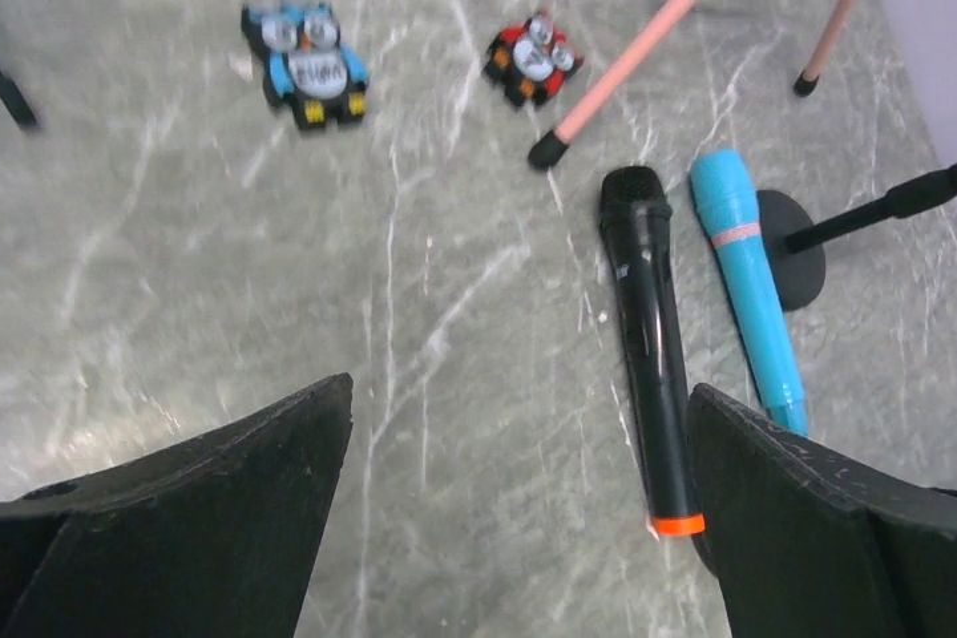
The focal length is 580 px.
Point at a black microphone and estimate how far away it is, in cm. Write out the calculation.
Location: (634, 202)
Endpoints: (630, 166), (668, 535)
Apparent size = sqrt((668 - 630)^2 + (535 - 166)^2) = 371 px
Actual size: about 24.0 cm
Distance = focal length * actual size / apparent size = 580 * 24.0 / 371 = 37.5 cm
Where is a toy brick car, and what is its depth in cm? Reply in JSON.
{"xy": [532, 65], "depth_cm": 39.0}
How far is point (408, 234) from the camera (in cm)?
33.8
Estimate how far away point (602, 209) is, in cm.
39.2
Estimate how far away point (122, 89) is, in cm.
27.9
